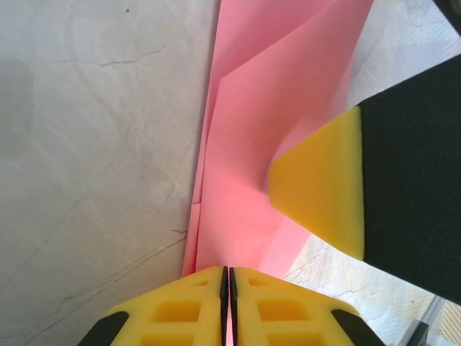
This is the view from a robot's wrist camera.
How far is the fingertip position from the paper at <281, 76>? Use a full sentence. The distance separating the paper at <281, 76> from the fingertips is 7.7 cm.
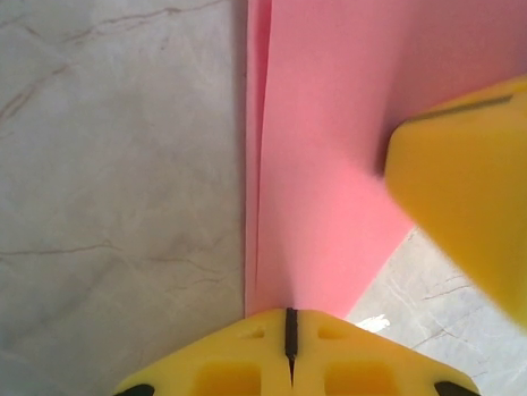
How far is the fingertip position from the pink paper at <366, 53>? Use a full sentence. The distance separating the pink paper at <366, 53> from the fingertips is 5.8 cm.
